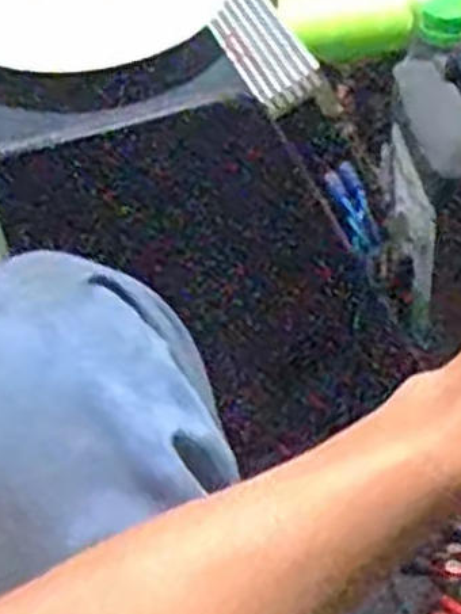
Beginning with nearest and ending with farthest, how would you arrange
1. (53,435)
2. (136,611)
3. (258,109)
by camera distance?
(136,611) < (53,435) < (258,109)

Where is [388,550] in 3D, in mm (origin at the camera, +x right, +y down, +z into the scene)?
(52, 80, 342)

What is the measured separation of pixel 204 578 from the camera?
0.340m

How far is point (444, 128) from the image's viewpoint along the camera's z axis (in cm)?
86.3

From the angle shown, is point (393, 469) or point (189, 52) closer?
point (393, 469)

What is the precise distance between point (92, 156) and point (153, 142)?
0.045 metres

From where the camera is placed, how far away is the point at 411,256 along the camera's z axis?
871 millimetres

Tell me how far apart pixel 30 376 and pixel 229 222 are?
39.1 centimetres

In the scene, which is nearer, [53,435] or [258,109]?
[53,435]

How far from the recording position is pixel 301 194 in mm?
798

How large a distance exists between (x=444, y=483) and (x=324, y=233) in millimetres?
495

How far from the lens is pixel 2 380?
1.366 feet

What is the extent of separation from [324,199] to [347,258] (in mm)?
61

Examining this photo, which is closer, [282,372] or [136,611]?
[136,611]

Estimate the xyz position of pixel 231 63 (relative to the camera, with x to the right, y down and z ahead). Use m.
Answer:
(0.000, -0.167, 0.699)

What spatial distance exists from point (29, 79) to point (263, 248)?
0.246 metres

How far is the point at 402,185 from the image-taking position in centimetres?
91.5

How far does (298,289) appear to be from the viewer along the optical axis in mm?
842

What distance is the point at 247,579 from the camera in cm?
34.0

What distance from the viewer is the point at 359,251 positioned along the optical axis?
33.16 inches

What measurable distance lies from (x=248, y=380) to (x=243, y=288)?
0.274ft

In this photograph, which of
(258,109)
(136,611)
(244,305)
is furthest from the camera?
(244,305)

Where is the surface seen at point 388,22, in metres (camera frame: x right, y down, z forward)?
(0.159, -0.286, 1.019)
